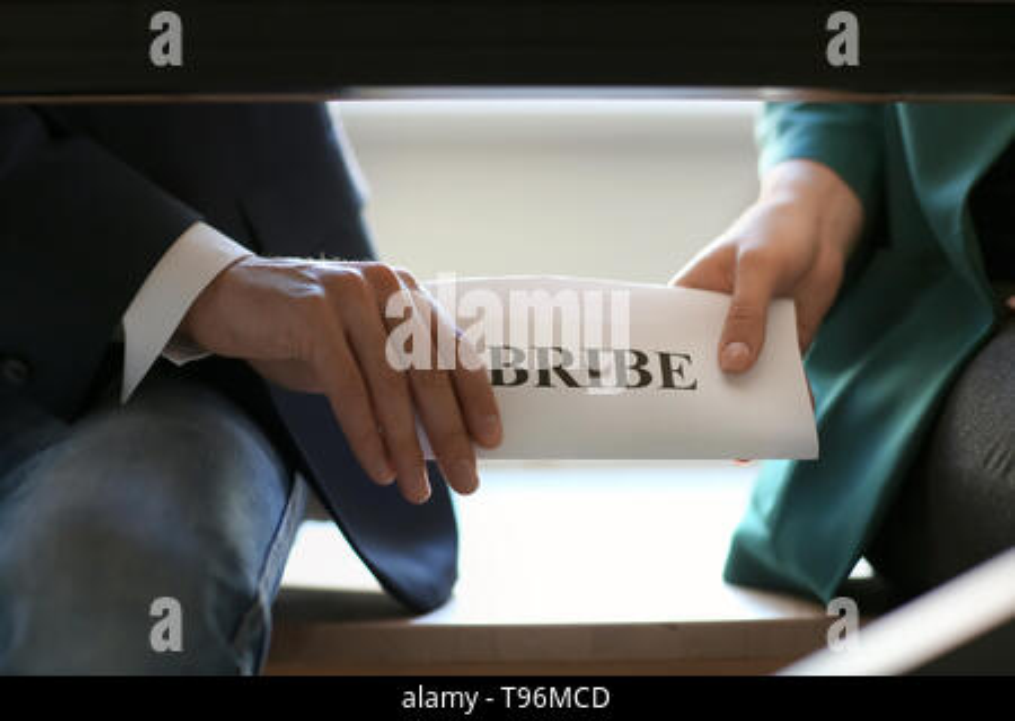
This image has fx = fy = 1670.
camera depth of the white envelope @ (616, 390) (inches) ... 30.5
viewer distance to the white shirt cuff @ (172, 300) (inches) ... 31.8
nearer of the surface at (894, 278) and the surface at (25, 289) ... surface at (25, 289)
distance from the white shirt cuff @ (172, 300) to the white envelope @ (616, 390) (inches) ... 8.7
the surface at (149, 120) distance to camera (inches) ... 37.4
